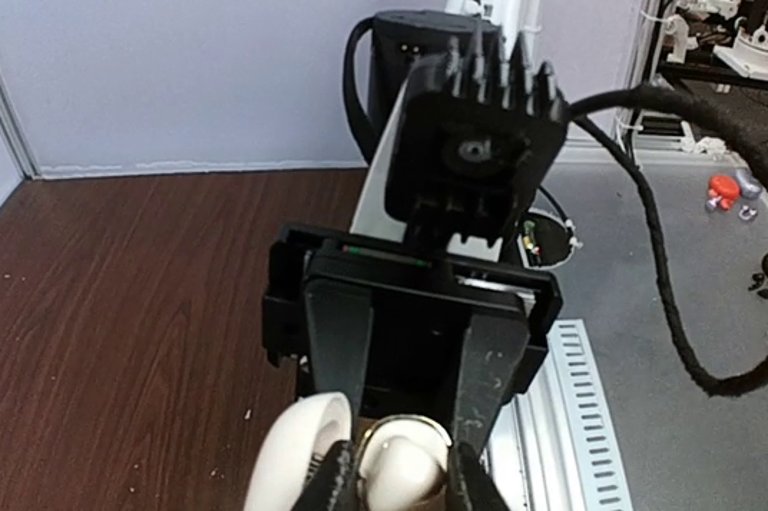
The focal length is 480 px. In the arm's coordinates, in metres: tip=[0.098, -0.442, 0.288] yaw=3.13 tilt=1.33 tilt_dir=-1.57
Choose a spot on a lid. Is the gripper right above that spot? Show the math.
Lid: at (288, 465)
Going straight down, the gripper lands at: (401, 463)
Error right in the image ≈ -0.021 m
Error up in the image ≈ -0.006 m
Image right, in the arm's axes = (cos(yaw), sin(yaw)) = (cos(3.13), sin(3.13)) = (-1.000, 0.012)
Image up, in the arm's axes = (-sin(yaw), cos(yaw)) = (-0.012, -1.000)
Move = error right · image right + error up · image up = -0.021 · (-1.000, 0.012) + (-0.006) · (-0.012, -1.000) = (0.021, 0.006) m
New position = tip + move = (0.098, -0.442) + (0.021, 0.006) = (0.119, -0.436) m
Length of the move = √(0.021² + 0.006²) = 0.022 m
Lined up (within 0.02 m)? 0.022 ≥ 0.02, so no
